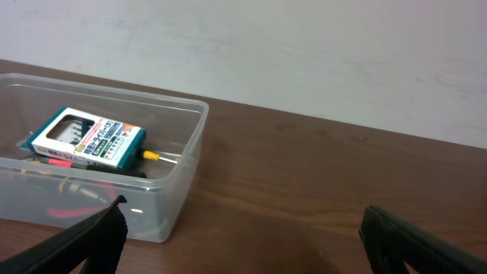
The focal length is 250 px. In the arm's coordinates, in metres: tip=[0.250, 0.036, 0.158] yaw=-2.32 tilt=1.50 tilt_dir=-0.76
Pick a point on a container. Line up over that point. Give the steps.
Container: pixel (53, 195)
Spot straight below the gripper: below the picture
Error right in the picture ≈ -0.176 m
Error up in the picture ≈ 0.114 m
Picture right, in the arm's axes = (cos(yaw), sin(yaw)) = (cos(-2.32), sin(-2.32)) = (-0.681, -0.732)
Picture up, in the arm's axes = (-sin(yaw), cos(yaw)) = (0.732, -0.681)
Move = error right × picture right + error up × picture up = -0.176 × (-0.681, -0.732) + 0.114 × (0.732, -0.681) = (0.203, 0.051) m
New position = tip + move = (0.250, 0.036) + (0.203, 0.051) = (0.453, 0.087) m
Distance to move = √(0.203² + 0.051²) = 0.209 m
Lined up before the move (within 0.02 m)? 0.209 ≥ 0.02, so no
